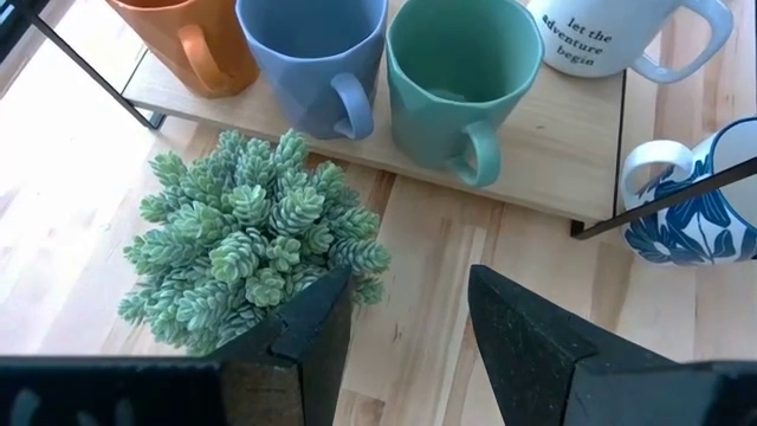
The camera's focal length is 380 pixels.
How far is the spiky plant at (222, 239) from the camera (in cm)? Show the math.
Real size: about 12.2 cm
Edge pixels: (135, 266), (359, 199)
Size in pixels = sqrt((359 - 135)^2 + (266 - 199)^2) = 234 px
Depth = focal length * real size / size in pixels = 380 * 12.2 / 234 = 19.8 cm
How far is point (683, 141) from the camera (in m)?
0.36
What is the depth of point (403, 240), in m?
0.32
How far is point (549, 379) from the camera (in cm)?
6.7
